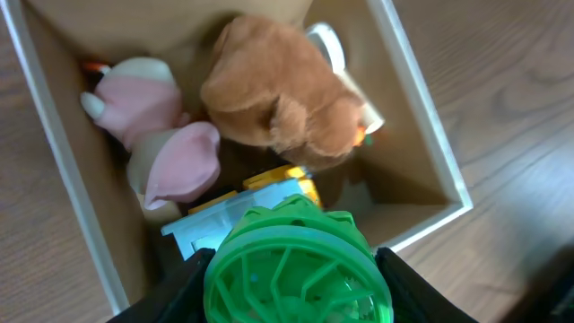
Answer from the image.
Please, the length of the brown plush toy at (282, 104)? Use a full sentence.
The estimated length of the brown plush toy at (282, 104) is 3.8 in.
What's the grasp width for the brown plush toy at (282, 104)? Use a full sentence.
To grasp the brown plush toy at (282, 104), the gripper must open about 2.7 in.
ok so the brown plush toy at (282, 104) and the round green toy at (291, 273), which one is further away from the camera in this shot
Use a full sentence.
In terms of distance to the camera, between the brown plush toy at (282, 104) and the round green toy at (291, 273) the larger belongs to the brown plush toy.
